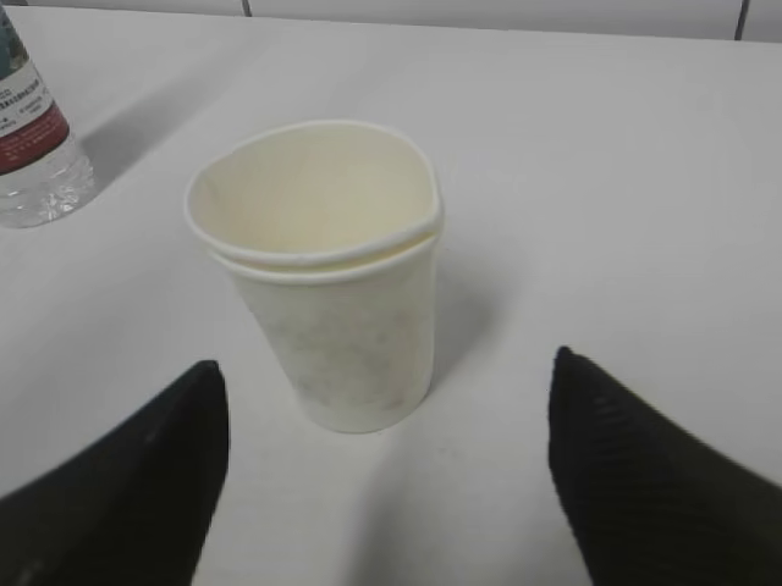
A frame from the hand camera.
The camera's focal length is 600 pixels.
### Moving sideways, through which edge could the bottle at x=47, y=182 leave the frame after the shorter trip: left or right?
left

### If the robot grabbed the bottle at x=47, y=182 when it meant to grab the cup, did it err to the right or left?
left

### If someone denied that the cup is farther from the camera than the bottle at x=47, y=182, would they be right or wrong?
right

